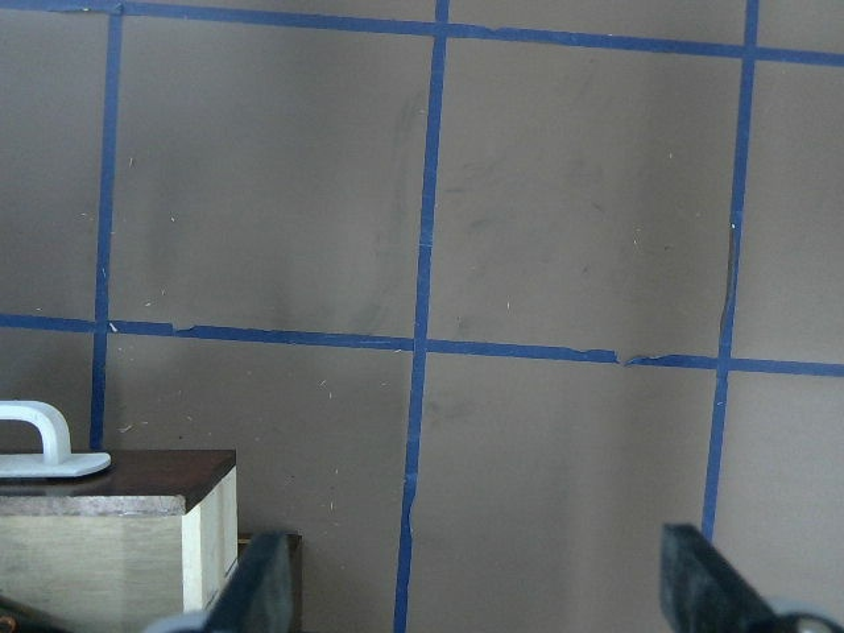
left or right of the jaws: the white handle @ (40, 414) left
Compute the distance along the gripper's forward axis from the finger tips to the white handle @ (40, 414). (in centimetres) approximately 18.2cm
